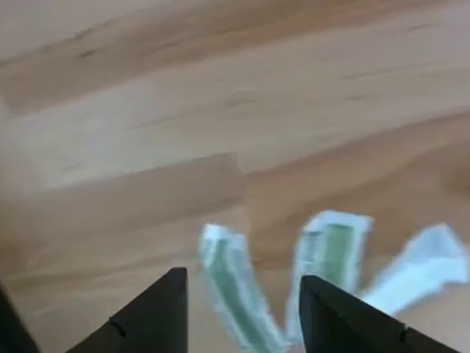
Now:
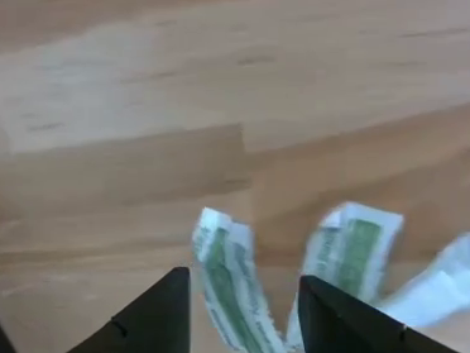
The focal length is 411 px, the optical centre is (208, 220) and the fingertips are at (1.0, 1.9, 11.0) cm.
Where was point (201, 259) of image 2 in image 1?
[207, 267]
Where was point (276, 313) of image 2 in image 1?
[274, 310]
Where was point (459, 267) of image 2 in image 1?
[423, 258]
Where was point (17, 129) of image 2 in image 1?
[50, 171]
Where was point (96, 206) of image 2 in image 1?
[116, 229]
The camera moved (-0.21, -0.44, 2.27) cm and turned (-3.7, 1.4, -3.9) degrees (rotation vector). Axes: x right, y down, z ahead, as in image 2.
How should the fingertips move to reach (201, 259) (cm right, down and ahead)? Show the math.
Same point in image 1: (207, 267)
Lens distortion: small
With the camera's turn undone = (207, 267) rotated by (3.7, -1.4, 3.9) degrees = (195, 240)
Parallax in y = 240 - 259 = -19 px
Pixels from centre = 240 - 220 = 20 px
Depth = (focal length * move down - pixels from centre * move ahead) / parallax = (411 * (-0.44) - 20 * 2.27) / (-19) = (-180.84 - 45.4) / (-19) = -226.24 / (-19) = 11.9 cm
Right of the camera = (x - centre x) * depth / focal length = (201 - 208) * 11.9 / 411 = -0.2 cm
Down from the camera = (y - centre y) * depth / focal length = (259 - 220) * 11.9 / 411 = 1.1 cm
From the fingertips = (right, down, depth) - fingertips = (-0.2, 1.1, 11.9) - (1.0, 1.9, 11.0) = (-1.2, -0.8, 0.9) cm
Between the fingers? maybe
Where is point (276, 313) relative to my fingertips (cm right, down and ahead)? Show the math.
Same point in image 1: (274, 310)
Lens distortion: small
With the camera's turn undone = (274, 310) rotated by (3.7, -1.4, 3.9) degrees = (258, 286)
Parallax in y = 286 - 313 = -27 px
Pixels from centre = 286 - 220 = 66 px
Depth = (focal length * move down - pixels from centre * move ahead) / parallax = (411 * (-0.44) - 66 * 2.27) / (-27) = (-180.84 - 149.82) / (-27) = -330.66 / (-27) = 12.2 cm
Right of the camera = (x - centre x) * depth / focal length = (276 - 208) * 12.2 / 411 = 2.0 cm
Down from the camera = (y - centre y) * depth / focal length = (313 - 220) * 12.2 / 411 = 2.8 cm
From the fingertips = (right, down, depth) - fingertips = (2.0, 2.8, 12.2) - (1.0, 1.9, 11.0) = (1.0, 0.9, 1.2) cm
Between the fingers? maybe
